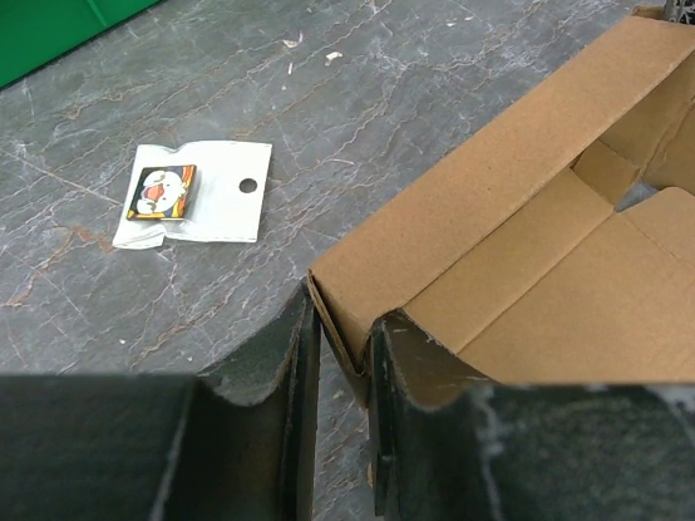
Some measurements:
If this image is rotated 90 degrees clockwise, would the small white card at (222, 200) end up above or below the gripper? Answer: Above.
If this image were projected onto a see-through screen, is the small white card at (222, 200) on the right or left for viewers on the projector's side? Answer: Left.
